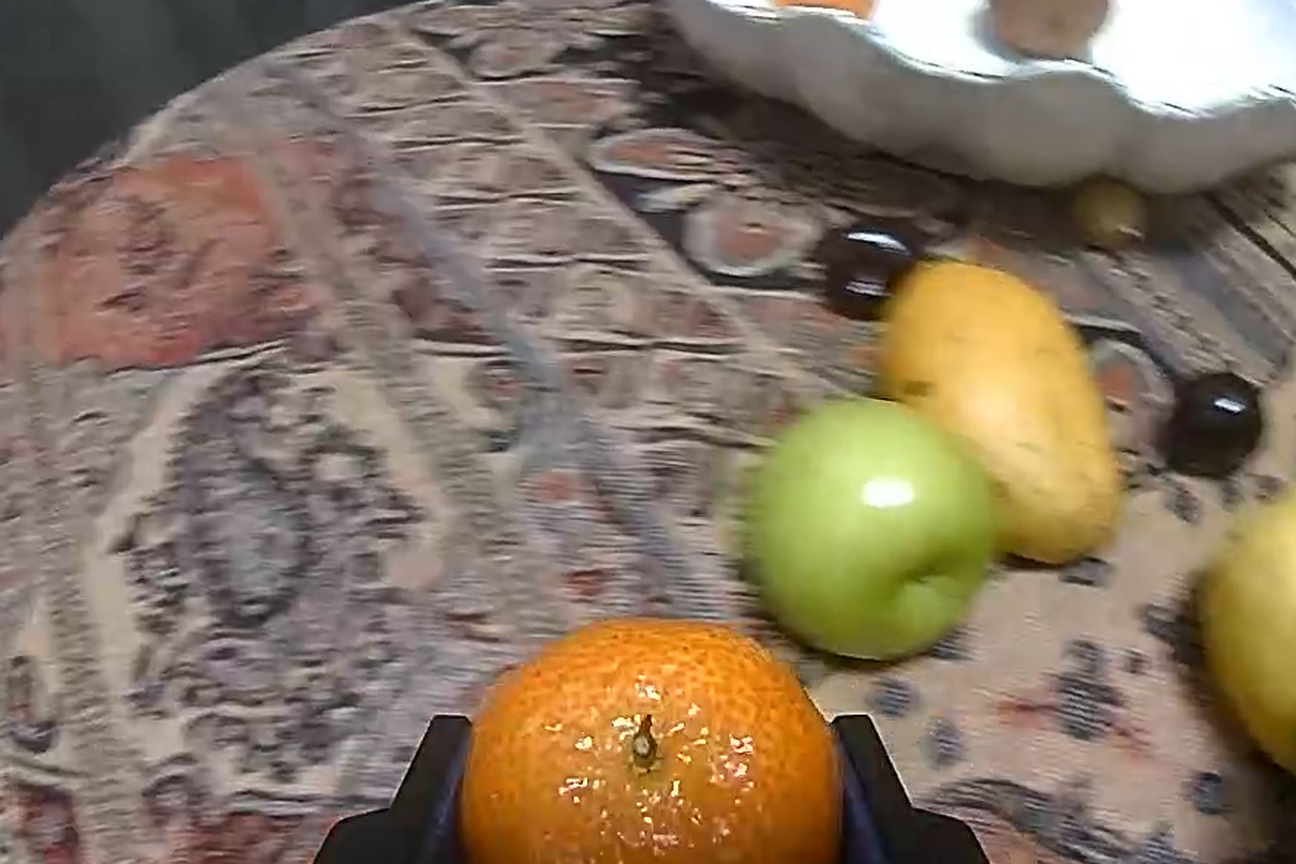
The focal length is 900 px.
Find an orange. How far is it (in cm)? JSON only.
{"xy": [646, 772], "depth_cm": 9.1}
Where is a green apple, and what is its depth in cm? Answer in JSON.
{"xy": [866, 514], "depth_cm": 15.0}
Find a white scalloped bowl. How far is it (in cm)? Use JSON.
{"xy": [1216, 72], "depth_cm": 28.1}
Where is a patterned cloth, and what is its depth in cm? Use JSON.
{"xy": [394, 369], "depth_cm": 22.7}
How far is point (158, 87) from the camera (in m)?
0.40
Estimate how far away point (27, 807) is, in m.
0.16
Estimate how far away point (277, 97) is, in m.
0.33
